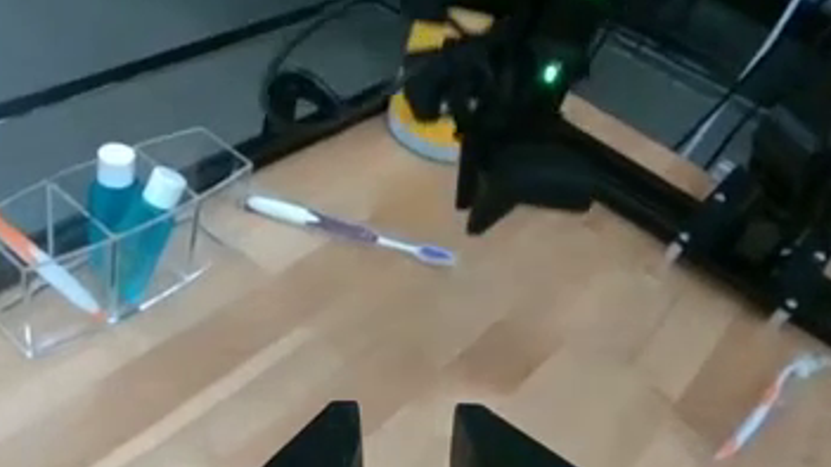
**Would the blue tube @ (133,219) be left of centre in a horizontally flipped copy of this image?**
no

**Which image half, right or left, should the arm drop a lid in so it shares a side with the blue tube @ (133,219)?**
left

